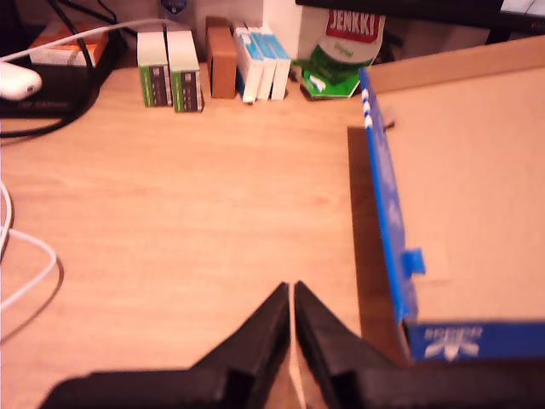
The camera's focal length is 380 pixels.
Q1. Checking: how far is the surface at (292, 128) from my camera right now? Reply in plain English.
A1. The distance from the camera to the surface at (292, 128) is 44.6 centimetres.

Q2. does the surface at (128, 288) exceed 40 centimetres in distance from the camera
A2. Nope

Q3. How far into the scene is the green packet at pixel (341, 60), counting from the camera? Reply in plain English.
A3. The depth at the green packet at pixel (341, 60) is 54.5 centimetres.

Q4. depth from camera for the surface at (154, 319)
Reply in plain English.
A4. The distance from the camera to the surface at (154, 319) comes out to 24.2 centimetres.

